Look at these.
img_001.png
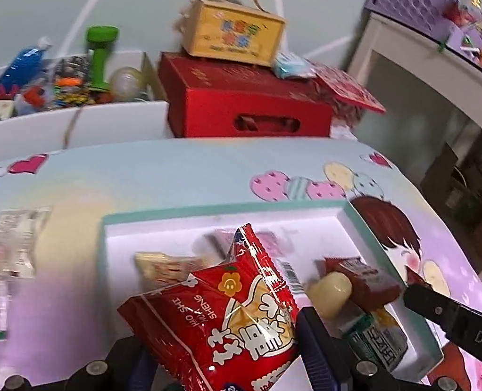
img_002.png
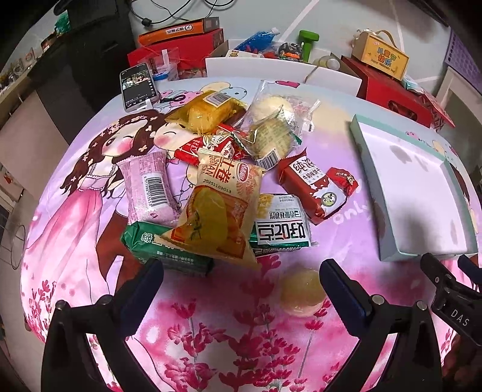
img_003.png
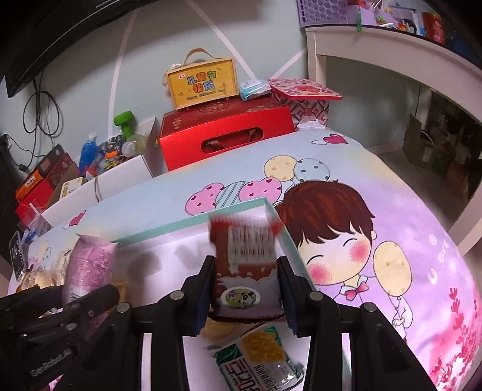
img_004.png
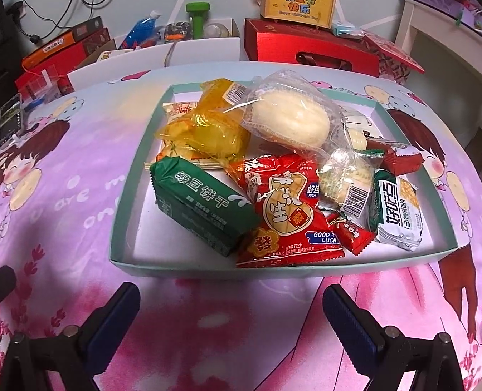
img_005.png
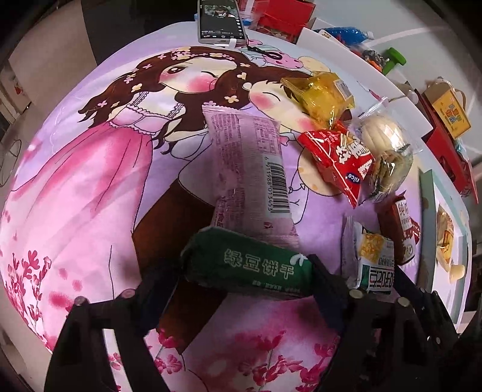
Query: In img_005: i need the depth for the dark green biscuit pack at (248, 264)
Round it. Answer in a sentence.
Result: The dark green biscuit pack at (248, 264) has a depth from the camera of 9 cm.
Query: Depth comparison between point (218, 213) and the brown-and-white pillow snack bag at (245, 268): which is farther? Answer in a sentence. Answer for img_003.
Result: Given point (218, 213) and the brown-and-white pillow snack bag at (245, 268), the farther one from the lens is point (218, 213).
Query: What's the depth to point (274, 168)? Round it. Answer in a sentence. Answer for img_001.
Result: In camera coordinates, point (274, 168) has a depth of 41 cm.
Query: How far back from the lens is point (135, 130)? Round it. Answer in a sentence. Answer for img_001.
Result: The estimated depth of point (135, 130) from the camera is 41 cm.
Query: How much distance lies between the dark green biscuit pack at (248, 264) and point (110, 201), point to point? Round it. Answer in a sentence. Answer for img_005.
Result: A straight line from the dark green biscuit pack at (248, 264) to point (110, 201) would be 11 cm long.
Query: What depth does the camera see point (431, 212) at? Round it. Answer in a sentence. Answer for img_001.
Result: From the lens, point (431, 212) is about 45 cm away.
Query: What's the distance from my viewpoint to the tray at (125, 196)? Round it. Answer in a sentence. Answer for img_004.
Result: The image puts the tray at (125, 196) at a depth of 15 cm.
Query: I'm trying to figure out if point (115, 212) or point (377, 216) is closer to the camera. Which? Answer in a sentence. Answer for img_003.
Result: Of point (115, 212) and point (377, 216), the shallower in depth is point (377, 216).
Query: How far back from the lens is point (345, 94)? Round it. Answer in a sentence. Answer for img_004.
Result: Along the camera's viewing axis, point (345, 94) is 26 cm out.
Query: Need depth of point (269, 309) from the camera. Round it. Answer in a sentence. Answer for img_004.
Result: The z-distance from the camera to point (269, 309) is 13 cm.
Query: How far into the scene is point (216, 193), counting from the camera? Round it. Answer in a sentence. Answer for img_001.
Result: Point (216, 193) is at a depth of 35 cm.
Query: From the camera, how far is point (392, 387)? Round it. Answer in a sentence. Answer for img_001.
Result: From the lens, point (392, 387) is about 6 cm away.
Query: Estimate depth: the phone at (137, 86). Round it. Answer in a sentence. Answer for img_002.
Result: Seen from the camera, the phone at (137, 86) lies at a depth of 30 cm.
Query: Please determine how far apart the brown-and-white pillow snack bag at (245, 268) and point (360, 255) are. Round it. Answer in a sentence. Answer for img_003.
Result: The real-world distance between the brown-and-white pillow snack bag at (245, 268) and point (360, 255) is approximately 14 cm.
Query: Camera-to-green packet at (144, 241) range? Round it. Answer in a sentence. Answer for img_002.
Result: The camera is separated from the green packet at (144, 241) by 13 cm.
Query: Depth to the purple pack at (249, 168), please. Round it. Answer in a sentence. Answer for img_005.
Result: The image puts the purple pack at (249, 168) at a depth of 11 cm.
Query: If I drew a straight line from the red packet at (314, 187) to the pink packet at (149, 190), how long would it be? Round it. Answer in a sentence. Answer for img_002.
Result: The 3D distance between the red packet at (314, 187) and the pink packet at (149, 190) comes to 16 cm.
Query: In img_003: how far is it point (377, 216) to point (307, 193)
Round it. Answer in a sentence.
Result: The direct distance between point (377, 216) and point (307, 193) works out to 10 cm.
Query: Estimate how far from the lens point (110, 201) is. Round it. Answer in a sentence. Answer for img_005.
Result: Point (110, 201) lies at roughly 12 cm from the camera.
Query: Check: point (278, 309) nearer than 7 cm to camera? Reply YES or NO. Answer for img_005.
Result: NO
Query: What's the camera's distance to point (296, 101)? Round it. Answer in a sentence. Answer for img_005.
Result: The estimated depth of point (296, 101) from the camera is 17 cm.
